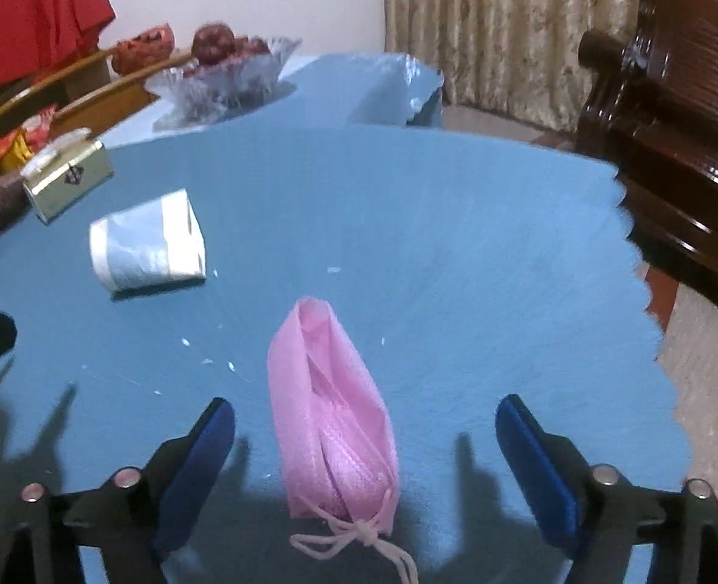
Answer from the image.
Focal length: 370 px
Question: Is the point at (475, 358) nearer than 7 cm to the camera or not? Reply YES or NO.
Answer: NO

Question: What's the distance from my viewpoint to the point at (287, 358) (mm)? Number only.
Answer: 130

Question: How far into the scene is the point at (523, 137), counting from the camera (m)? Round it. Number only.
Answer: 1.61

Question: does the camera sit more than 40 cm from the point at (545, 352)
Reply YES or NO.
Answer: NO

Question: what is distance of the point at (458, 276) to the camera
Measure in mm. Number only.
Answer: 209

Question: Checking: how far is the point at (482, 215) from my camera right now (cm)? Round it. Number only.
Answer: 25

